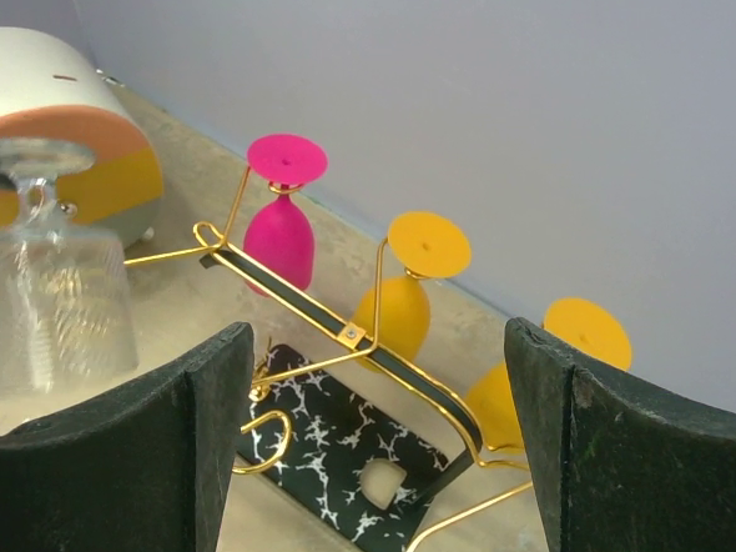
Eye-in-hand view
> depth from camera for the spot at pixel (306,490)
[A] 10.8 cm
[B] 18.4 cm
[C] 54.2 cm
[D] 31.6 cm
C
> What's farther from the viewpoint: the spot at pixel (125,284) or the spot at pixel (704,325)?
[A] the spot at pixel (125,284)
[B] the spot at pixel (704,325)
B
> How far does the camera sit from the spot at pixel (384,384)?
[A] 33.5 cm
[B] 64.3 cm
B
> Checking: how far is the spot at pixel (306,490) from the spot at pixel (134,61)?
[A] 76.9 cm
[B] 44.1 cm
A
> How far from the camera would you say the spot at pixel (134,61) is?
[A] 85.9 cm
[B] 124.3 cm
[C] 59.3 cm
A
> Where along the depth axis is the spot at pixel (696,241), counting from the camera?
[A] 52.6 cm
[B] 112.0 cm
A
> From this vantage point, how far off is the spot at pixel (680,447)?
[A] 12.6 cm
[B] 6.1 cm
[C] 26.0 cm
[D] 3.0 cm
B
